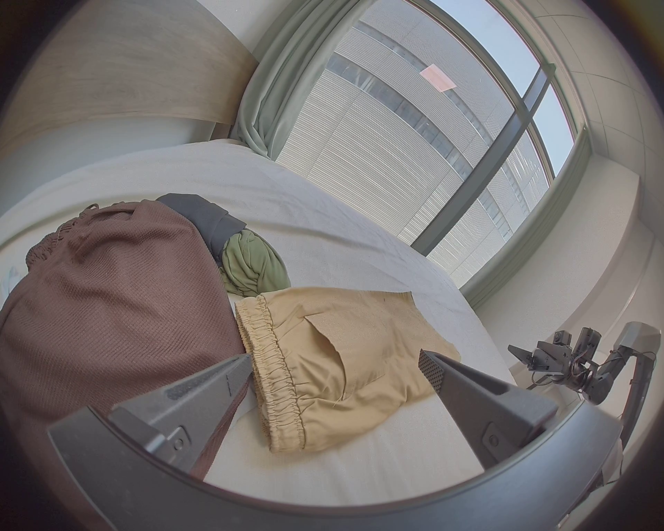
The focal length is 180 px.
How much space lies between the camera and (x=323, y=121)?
3.023ft

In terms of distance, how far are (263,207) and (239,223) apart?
17.9cm

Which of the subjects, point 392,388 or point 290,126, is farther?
point 290,126

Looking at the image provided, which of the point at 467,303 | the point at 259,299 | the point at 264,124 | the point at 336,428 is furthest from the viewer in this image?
the point at 467,303

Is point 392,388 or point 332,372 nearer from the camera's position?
point 332,372

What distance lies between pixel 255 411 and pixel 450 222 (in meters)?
1.57

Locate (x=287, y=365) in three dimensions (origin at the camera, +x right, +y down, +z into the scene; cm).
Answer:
(-4.1, 9.3, 15.2)

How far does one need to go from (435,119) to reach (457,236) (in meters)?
0.96

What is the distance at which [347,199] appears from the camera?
4.075ft

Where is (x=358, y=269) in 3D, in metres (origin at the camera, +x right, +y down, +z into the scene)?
(0.073, 0.009, 0.484)

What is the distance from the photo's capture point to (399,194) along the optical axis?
1.24 metres

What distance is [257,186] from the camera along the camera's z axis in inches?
20.42

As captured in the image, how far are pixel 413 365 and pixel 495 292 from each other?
2068 mm

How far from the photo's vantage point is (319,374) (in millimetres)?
155

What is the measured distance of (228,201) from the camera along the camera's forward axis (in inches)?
14.15

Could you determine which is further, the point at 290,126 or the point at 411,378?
the point at 290,126

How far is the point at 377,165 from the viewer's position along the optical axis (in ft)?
3.63

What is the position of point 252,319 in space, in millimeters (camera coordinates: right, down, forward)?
(-81, 55, 170)

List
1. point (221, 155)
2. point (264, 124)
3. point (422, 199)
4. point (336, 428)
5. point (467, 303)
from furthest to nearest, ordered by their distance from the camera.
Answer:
point (422, 199), point (467, 303), point (264, 124), point (221, 155), point (336, 428)

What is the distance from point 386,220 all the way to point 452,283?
74.3cm

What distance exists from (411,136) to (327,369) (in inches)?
54.59

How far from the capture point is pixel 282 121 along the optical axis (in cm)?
80.6

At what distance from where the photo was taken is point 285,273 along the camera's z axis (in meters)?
0.27
